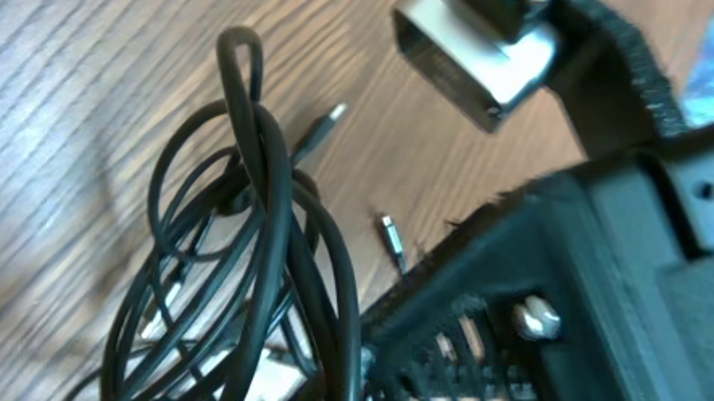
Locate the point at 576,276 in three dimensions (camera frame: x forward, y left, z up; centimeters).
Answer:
(7.9, -3.3, -1.2)

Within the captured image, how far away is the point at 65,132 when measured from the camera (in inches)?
9.29

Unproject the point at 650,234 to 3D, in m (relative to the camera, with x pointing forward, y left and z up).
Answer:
(0.081, -0.046, -0.005)

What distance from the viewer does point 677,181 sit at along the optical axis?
8.2cm

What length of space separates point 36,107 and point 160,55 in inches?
2.45

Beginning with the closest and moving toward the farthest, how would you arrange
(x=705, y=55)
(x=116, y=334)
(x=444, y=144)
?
(x=116, y=334)
(x=444, y=144)
(x=705, y=55)

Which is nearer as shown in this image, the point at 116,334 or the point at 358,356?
the point at 358,356

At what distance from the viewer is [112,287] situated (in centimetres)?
24.6

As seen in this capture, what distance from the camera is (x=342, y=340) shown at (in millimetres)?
87

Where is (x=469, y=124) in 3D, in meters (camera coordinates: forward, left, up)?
(0.405, -0.087, 0.058)

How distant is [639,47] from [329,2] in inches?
9.57

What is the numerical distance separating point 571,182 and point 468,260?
0.067ft

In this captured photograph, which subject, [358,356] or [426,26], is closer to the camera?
[358,356]

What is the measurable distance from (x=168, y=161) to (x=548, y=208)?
0.709 ft

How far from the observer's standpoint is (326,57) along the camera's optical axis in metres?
0.32

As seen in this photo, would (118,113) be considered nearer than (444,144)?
Yes

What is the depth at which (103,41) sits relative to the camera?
0.25 meters

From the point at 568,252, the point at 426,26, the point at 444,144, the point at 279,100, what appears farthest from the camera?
the point at 444,144

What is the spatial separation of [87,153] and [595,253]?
230mm

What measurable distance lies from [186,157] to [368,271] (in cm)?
13.8

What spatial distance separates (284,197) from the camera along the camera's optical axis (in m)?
0.10

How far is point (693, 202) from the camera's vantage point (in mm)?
81

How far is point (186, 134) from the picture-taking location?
26.2cm
